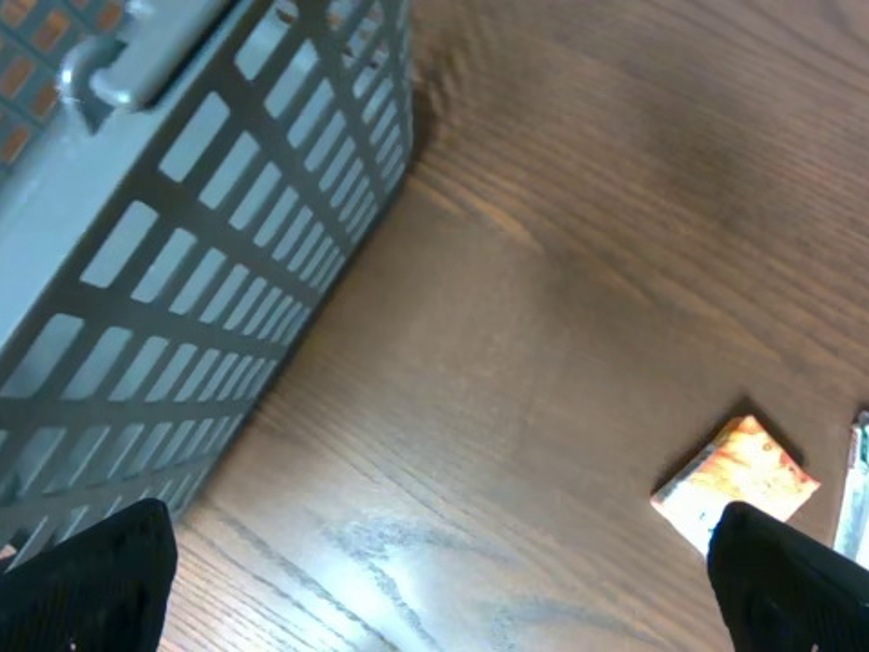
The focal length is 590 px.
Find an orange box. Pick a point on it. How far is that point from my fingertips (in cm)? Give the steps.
Where the fingertips would meet: pixel (431, 535), depth ≈ 9.5 cm
Orange box: pixel (735, 479), depth ≈ 32.5 cm
Ahead = object depth - fingertip depth = 32.5 - 9.5 = 23.0 cm
Right of the fingertips ≈ 16.7 cm
Down from the fingertips ≈ 5.1 cm
Straight-line distance = √(ahead² + right² + down²) = √(23.0² + 16.7² + 5.1²) = 28.9 cm
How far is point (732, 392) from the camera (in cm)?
36.2
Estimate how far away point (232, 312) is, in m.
0.253
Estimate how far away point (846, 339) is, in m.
0.360
